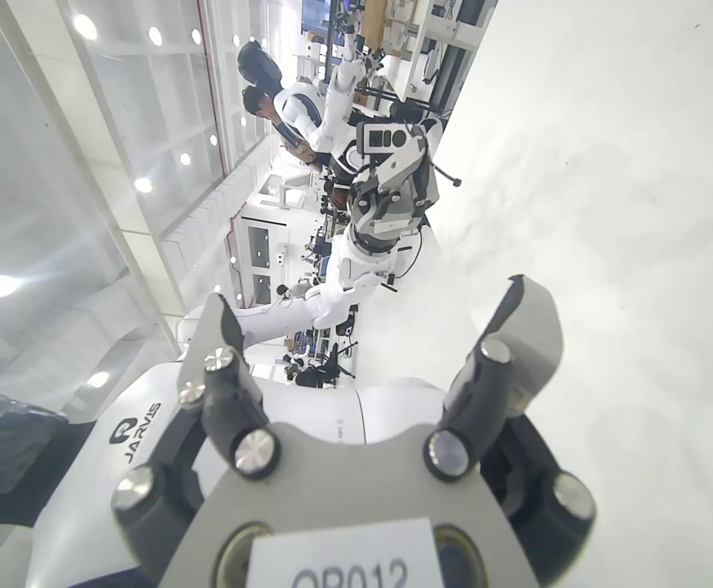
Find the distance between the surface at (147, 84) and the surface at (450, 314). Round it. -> Somewhere around 476 centimeters.
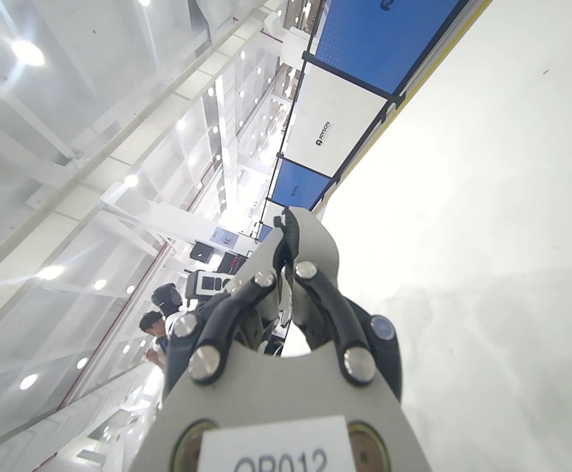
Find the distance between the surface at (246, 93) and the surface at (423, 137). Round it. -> Somewhere around 648 centimeters.
